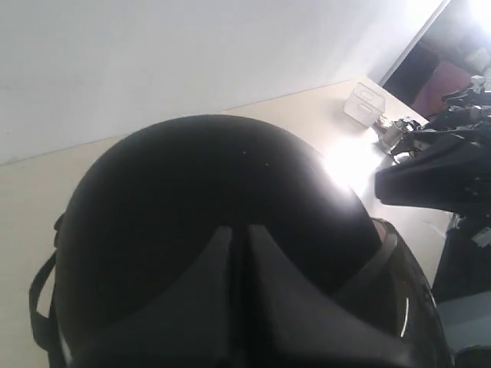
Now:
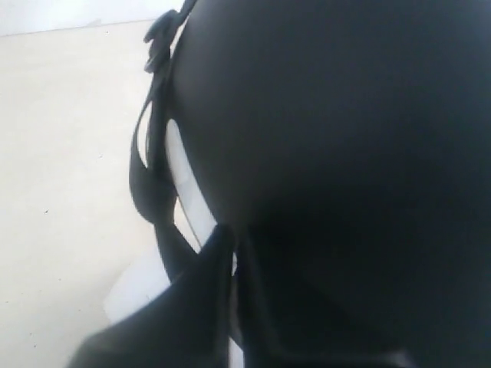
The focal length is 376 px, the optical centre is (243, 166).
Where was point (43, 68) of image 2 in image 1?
out of view
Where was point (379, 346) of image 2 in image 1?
on the gripper
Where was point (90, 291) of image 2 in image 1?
out of view
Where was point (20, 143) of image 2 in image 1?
out of view
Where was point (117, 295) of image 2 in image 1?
out of view
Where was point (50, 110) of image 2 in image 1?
out of view
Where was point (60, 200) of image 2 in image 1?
out of view
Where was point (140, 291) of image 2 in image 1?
out of view
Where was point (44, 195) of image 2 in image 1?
out of view
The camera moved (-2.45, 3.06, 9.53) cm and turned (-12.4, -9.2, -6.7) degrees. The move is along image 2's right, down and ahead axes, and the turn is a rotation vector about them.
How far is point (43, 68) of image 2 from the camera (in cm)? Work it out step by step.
In image 1: out of view, so can't triangulate
Depth ≈ 54.7 cm
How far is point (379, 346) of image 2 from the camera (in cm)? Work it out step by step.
In image 1: it moves with the camera, so can't triangulate
Depth ≈ 5.6 cm
